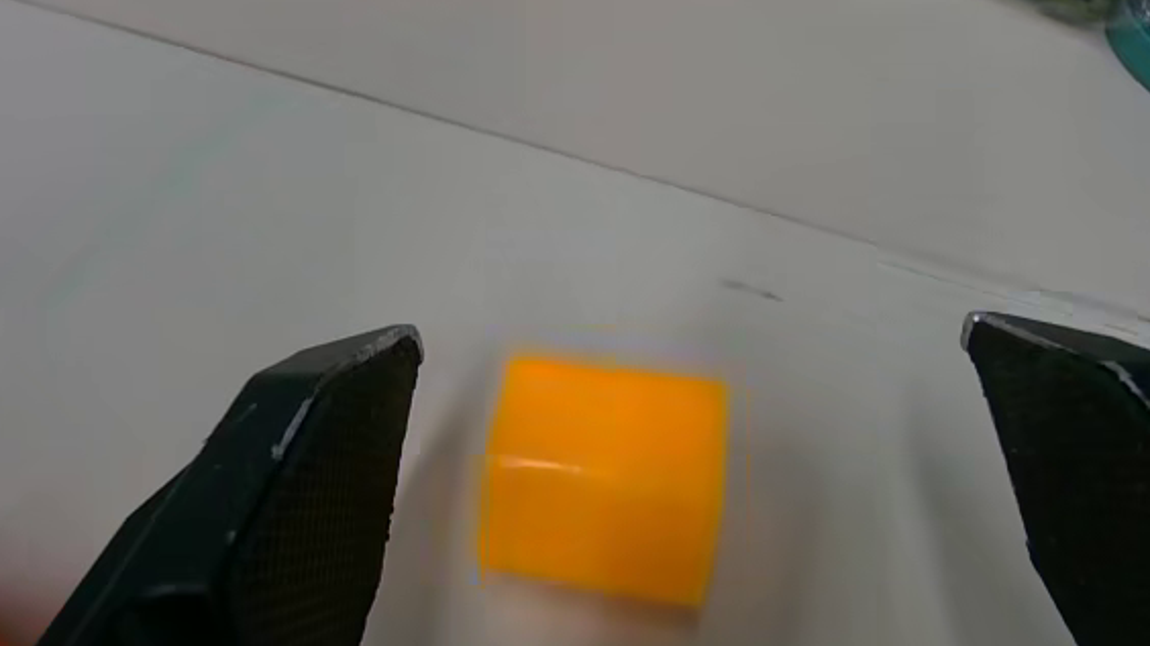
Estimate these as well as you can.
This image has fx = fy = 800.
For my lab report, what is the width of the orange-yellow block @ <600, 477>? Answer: 3.0 cm
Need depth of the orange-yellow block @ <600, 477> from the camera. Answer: 9.9 cm
